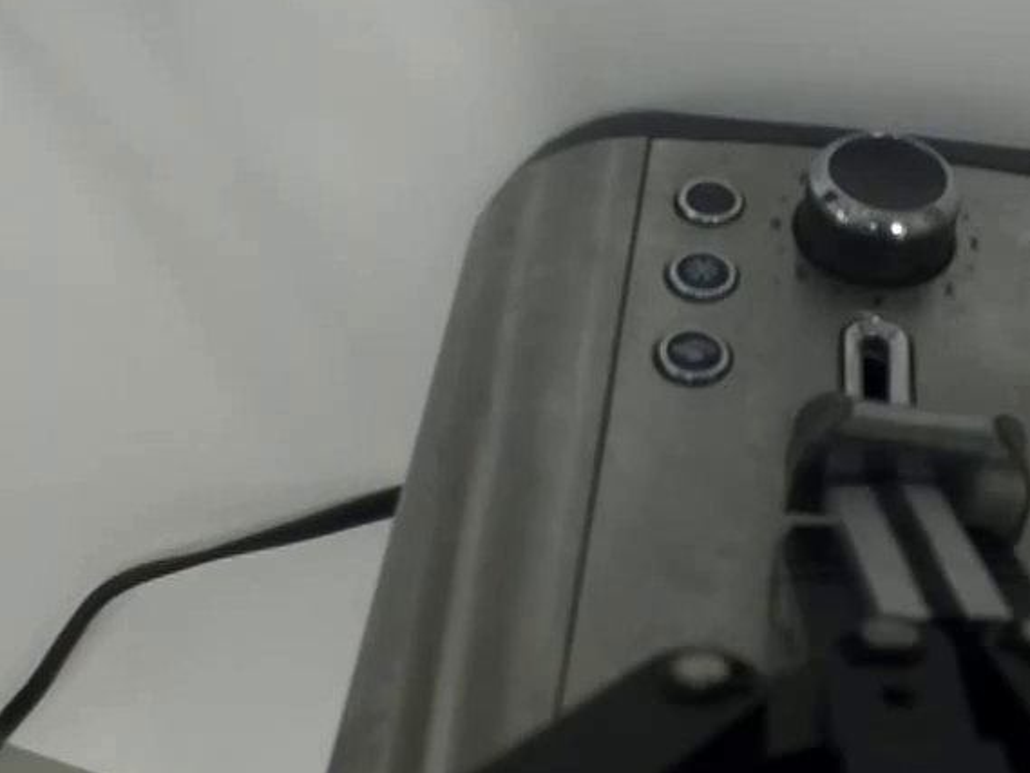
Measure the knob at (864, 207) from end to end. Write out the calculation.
Real size ~ 2.4 cm
Opposite edges: (802, 203), (959, 215)
Size in pixels = sqrt((959 - 802)**2 + (215 - 203)**2) = 157 px
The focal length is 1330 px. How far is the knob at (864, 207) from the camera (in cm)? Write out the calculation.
Depth = focal length * real size / size in pixels = 1330 * 2.4 / 157 = 20.3 cm
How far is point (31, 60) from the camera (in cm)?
26.7
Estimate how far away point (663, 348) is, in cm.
19.9
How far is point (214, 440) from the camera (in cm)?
33.2
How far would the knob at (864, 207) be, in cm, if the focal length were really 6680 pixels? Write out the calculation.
Depth = focal length * real size / size in pixels = 6680 * 2.4 / 157 = 102.1 cm
